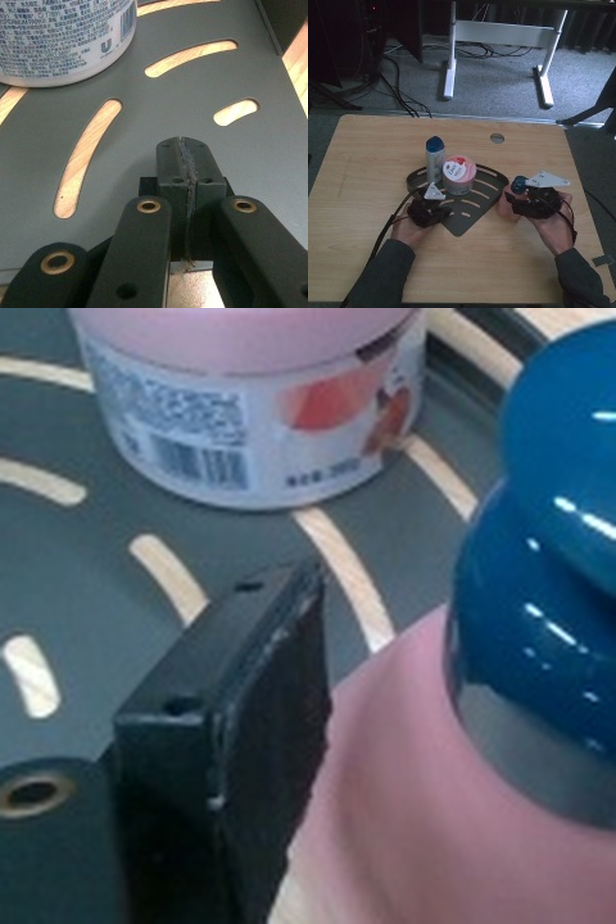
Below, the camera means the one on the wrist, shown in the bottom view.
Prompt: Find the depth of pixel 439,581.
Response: Maybe 234 mm.

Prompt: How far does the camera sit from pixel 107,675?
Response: The depth is 225 mm.

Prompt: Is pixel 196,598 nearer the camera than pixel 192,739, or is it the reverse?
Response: Should be pixel 192,739.

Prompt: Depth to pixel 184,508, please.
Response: The camera is 254 mm from pixel 184,508.

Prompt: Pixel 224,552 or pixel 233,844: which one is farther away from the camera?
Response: That would be pixel 224,552.

